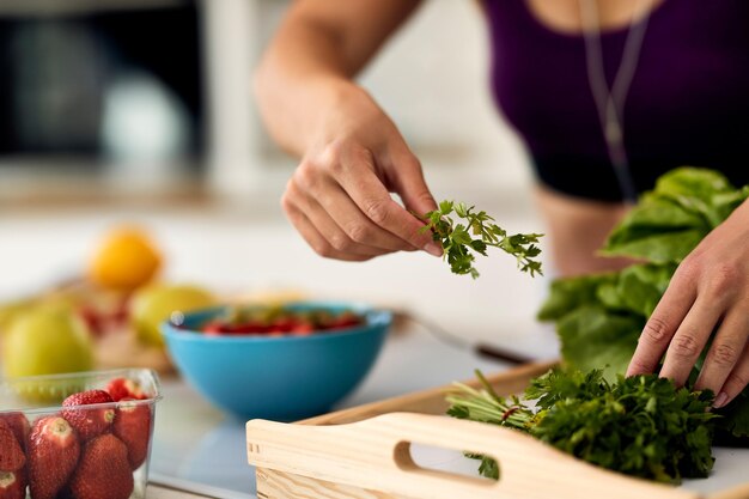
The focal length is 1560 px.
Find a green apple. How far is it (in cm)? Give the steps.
Pixel: (164, 308)
Edge pixels: (132, 323), (205, 290)
Apparent size = √((205 - 132)² + (323 - 290)²) = 80 px
Physical size ≈ 7.8 cm
Depth = focal length · physical size / apparent size = 1560 · 7.8 / 80 = 152.1 cm
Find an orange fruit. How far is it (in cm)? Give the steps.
Pixel: (125, 260)
Edge pixels: (90, 277), (154, 245)
Apparent size = √((154 - 90)² + (277 - 245)²) = 72 px
Physical size ≈ 8.5 cm
Depth = focal length · physical size / apparent size = 1560 · 8.5 / 72 = 184.2 cm
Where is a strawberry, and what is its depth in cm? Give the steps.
Pixel: (134, 431)
Edge pixels: (126, 399), (138, 467)
Apparent size = √((138 - 126)² + (467 - 399)²) = 69 px
Physical size ≈ 4.6 cm
Depth = focal length · physical size / apparent size = 1560 · 4.6 / 69 = 104.0 cm
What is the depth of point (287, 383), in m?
1.236
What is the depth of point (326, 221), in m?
1.111
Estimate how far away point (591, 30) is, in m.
1.585
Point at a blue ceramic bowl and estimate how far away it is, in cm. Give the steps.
Pixel: (276, 364)
Edge pixels: (178, 369), (375, 359)
Apparent size = √((375 - 178)² + (369 - 359)²) = 197 px
Physical size ≈ 15.7 cm
Depth = focal length · physical size / apparent size = 1560 · 15.7 / 197 = 124.3 cm
